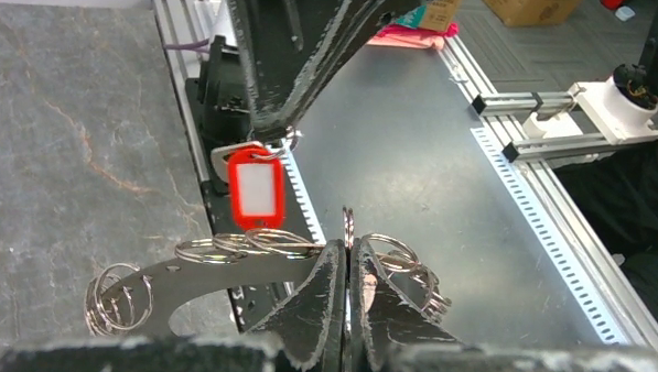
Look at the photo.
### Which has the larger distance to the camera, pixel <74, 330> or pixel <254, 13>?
pixel <74, 330>

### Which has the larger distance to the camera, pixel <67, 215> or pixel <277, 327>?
pixel <67, 215>

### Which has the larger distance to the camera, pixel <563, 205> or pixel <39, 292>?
pixel <563, 205>

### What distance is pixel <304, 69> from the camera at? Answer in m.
0.188 metres

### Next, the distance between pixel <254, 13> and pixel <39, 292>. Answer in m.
0.402 metres

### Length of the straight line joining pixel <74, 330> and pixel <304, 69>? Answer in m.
0.398 metres

